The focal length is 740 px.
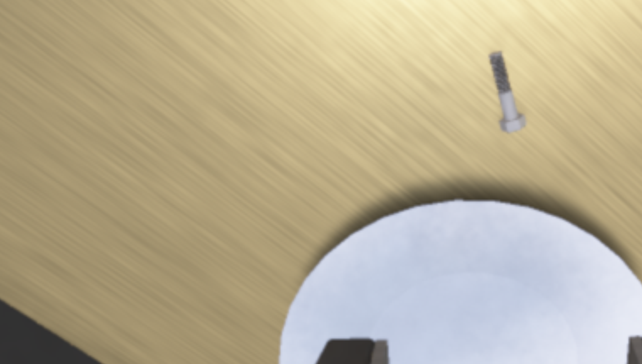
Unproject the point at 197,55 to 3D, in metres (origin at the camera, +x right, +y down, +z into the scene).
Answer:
(-0.047, -0.050, 0.318)

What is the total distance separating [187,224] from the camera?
0.347 metres

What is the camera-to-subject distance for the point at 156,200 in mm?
346

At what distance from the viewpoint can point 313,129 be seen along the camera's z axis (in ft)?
1.049

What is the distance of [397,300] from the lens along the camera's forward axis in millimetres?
336

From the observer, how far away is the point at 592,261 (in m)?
0.302

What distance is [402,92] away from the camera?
30.6 centimetres

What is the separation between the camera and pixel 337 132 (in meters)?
0.318

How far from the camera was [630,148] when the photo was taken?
29.5cm

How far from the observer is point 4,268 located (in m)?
0.373
